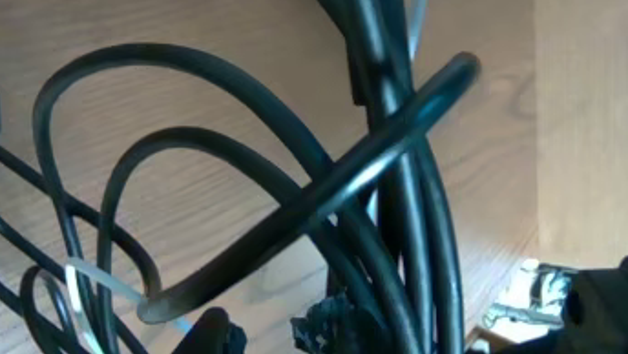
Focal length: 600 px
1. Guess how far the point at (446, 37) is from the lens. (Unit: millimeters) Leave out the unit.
593
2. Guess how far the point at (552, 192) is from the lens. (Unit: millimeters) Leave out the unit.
875
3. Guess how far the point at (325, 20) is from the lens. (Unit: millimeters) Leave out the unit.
436
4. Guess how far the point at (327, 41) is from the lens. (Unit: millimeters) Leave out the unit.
440
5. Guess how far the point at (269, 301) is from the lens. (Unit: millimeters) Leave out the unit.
423
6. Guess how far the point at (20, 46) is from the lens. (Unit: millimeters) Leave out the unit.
259
